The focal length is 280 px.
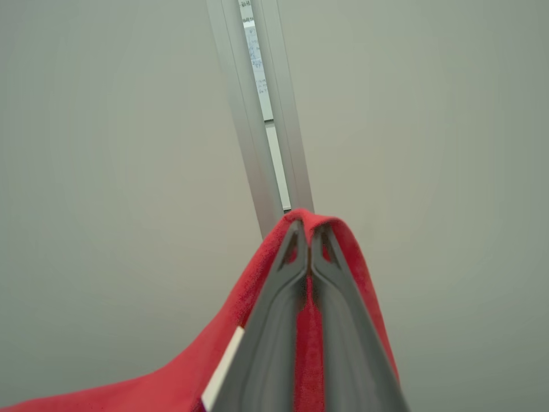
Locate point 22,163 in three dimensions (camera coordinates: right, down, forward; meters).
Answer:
(-0.368, -0.062, 0.432)

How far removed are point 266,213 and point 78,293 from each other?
13.44 inches

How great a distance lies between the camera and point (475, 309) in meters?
0.379

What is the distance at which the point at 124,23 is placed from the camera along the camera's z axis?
0.357 meters

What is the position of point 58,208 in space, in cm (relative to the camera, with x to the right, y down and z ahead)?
(-32.3, 0.3, 44.3)

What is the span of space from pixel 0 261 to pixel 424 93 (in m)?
0.689

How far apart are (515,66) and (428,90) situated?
0.341ft

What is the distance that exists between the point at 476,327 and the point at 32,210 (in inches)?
27.12

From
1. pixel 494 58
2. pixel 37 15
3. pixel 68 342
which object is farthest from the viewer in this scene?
pixel 68 342

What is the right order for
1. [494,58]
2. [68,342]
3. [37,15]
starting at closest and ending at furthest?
[494,58], [37,15], [68,342]

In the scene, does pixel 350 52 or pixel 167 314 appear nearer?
pixel 350 52

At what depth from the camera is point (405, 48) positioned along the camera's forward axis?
0.315 meters

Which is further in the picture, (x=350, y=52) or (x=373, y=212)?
(x=373, y=212)

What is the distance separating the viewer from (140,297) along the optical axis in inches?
18.11

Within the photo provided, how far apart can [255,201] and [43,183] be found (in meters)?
0.319

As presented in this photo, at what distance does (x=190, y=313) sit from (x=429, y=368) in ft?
1.249

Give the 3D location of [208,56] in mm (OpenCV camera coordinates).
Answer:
(-81, -184, 352)

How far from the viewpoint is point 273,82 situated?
0.352m

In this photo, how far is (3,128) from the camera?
0.419 metres

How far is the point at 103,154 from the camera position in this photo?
1.347ft

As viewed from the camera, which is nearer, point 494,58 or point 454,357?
point 494,58

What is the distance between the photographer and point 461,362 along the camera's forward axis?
40.1cm

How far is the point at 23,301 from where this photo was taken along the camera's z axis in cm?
49.7
